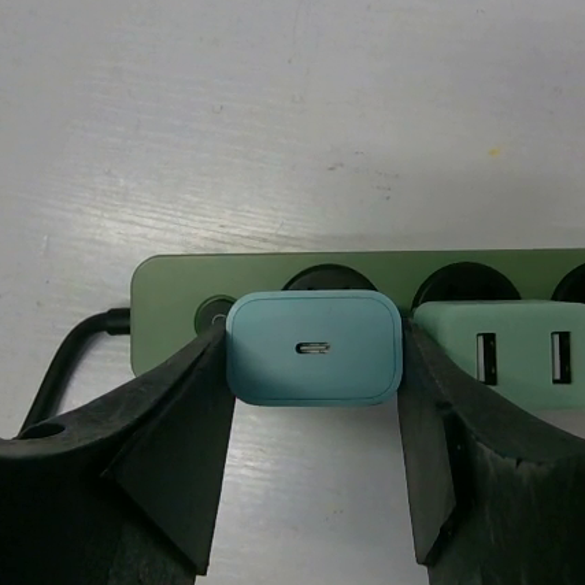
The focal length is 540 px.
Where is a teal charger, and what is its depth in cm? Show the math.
Location: (302, 347)
Edges: (228, 348), (402, 348)
Size in the image = 402 - 228 = 174 px
Physical size ≈ 4.1 cm
Distance = focal length × physical size / size in the image = 540 × 4.1 / 174 = 12.7 cm
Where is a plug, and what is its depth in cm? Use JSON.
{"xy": [536, 351], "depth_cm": 12.6}
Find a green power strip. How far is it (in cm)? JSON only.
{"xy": [174, 285], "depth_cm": 17.4}
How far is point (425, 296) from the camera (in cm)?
16.7
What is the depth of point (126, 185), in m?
0.204
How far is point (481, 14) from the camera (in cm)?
20.3
